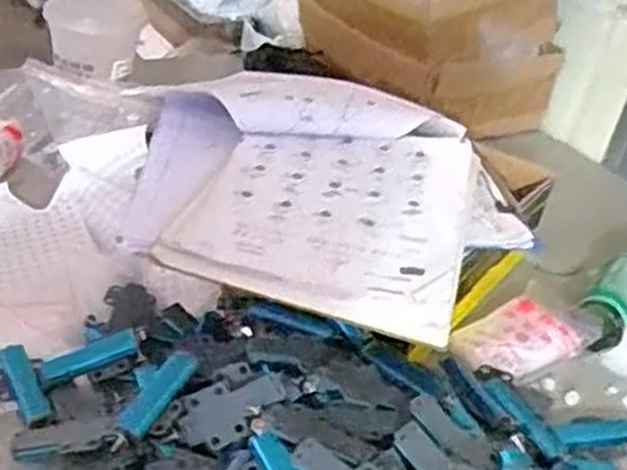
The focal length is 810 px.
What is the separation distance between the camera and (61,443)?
1.860 feet

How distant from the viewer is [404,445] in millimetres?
562

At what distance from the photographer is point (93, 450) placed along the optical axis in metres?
0.560

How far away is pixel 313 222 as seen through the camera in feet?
2.230

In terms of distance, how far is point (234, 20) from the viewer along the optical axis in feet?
4.933

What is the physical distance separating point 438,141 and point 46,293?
410mm

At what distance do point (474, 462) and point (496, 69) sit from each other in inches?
25.35

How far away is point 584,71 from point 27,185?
30.67 inches

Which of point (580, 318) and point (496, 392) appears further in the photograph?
point (580, 318)

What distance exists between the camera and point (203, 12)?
151.4 cm

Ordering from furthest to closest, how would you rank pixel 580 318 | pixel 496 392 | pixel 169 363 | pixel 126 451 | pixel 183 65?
pixel 183 65, pixel 580 318, pixel 496 392, pixel 169 363, pixel 126 451

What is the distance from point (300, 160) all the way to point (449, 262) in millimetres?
195

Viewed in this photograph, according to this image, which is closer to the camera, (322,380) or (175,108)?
(322,380)

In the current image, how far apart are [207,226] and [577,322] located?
0.382m

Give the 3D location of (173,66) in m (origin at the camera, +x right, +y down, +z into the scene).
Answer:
(-0.228, -0.274, 1.292)

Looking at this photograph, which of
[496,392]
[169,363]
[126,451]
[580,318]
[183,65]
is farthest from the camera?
[183,65]

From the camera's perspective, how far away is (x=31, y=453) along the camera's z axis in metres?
0.565

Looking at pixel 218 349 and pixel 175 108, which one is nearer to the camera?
pixel 218 349

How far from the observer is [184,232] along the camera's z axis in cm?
63.1

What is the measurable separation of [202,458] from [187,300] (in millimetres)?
206

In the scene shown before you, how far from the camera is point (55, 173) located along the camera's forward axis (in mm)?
879

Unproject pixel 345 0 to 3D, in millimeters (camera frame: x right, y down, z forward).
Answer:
(44, -335, 1151)

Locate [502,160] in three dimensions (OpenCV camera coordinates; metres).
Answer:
(0.200, -0.081, 0.886)
